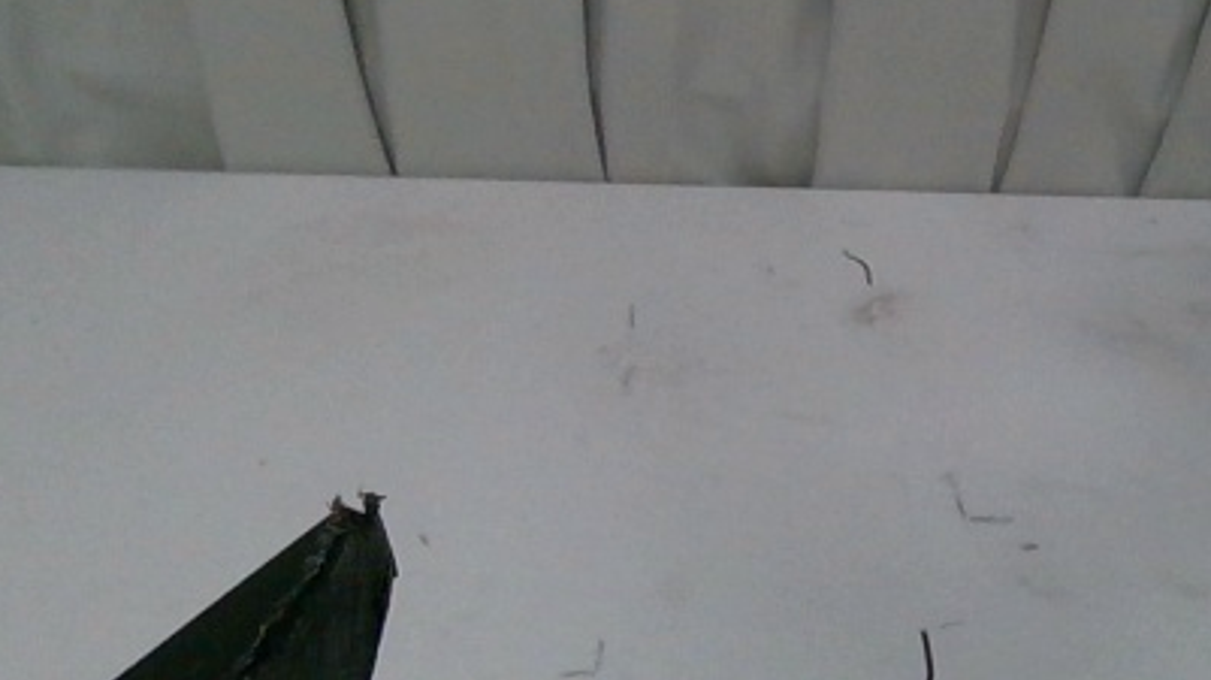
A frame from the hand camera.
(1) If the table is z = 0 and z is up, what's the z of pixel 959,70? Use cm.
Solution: 8.7
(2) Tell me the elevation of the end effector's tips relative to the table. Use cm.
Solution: 25.5
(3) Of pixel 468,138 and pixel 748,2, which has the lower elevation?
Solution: pixel 468,138
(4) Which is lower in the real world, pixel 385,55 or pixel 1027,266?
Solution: pixel 1027,266
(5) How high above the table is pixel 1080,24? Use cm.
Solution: 11.5
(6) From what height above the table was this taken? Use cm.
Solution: 32.5
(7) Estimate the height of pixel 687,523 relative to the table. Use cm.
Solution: 0.0
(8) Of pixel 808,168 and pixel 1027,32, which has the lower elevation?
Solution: pixel 808,168
